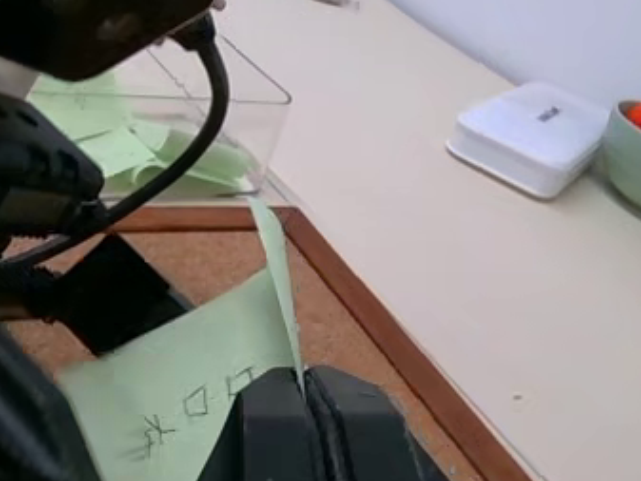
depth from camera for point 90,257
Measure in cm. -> 17.7 centimetres.
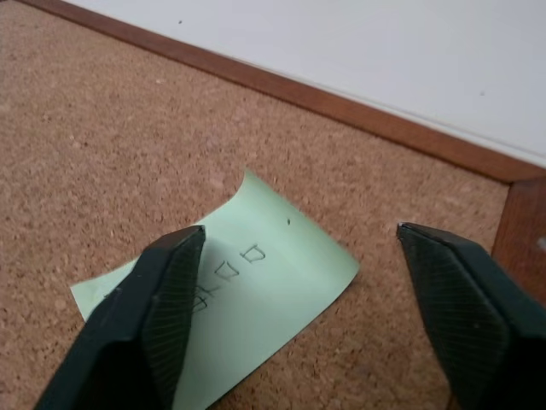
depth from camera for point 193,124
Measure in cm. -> 15.3 centimetres.
